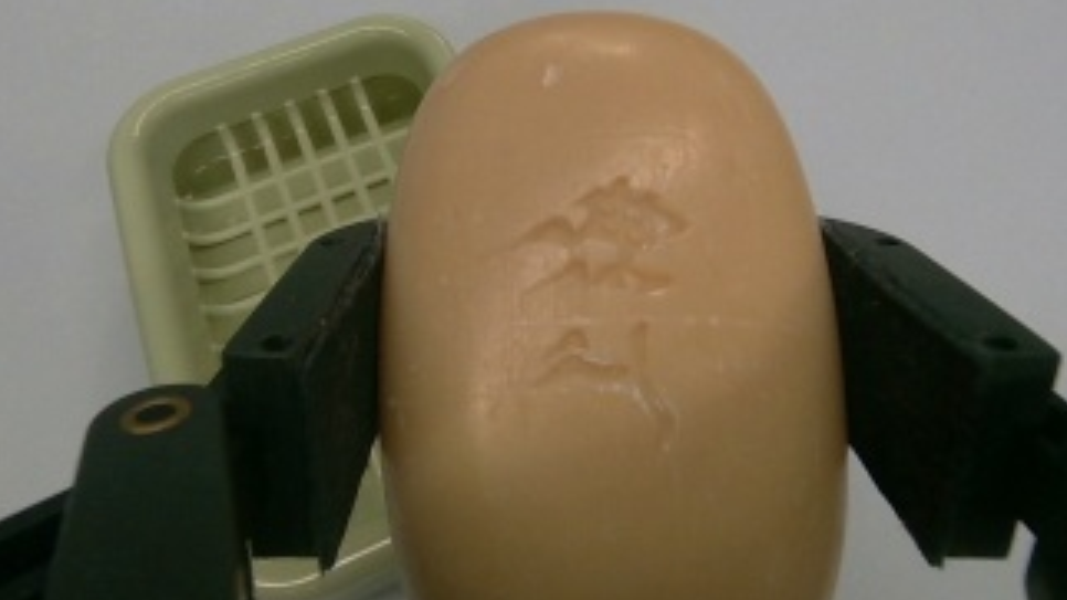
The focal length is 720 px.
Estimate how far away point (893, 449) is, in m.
0.078
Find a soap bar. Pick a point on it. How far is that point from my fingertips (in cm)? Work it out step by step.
Where the fingertips would meet: at (585, 276), depth ≈ 11.4 cm
Soap bar: at (614, 422), depth ≈ 7.2 cm
Forward = object depth − fingertip depth = 7.2 − 11.4 = -4.2 cm
Right of the fingertips ≈ -0.1 cm
Down from the fingertips ≈ 1.2 cm
Total distance = √(forward² + right² + down²) = √((-4.2)² + (-0.1)² + 1.2²) = 4.4 cm
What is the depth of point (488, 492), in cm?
7.2
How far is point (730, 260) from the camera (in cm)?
7.9
